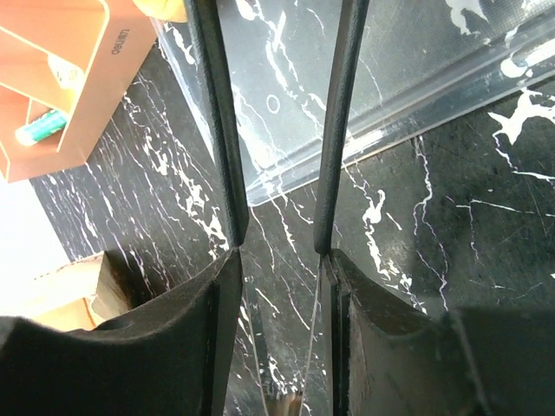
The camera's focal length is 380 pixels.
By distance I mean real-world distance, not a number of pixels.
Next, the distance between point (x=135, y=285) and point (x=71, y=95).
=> 0.279 metres
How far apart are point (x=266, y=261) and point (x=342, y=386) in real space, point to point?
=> 0.197 metres
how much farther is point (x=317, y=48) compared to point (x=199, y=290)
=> 0.091 metres
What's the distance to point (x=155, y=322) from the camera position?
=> 0.074 metres
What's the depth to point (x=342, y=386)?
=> 0.089 metres
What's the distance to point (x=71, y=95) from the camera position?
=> 0.362 metres
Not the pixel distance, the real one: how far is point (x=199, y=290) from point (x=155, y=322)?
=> 0.023 metres
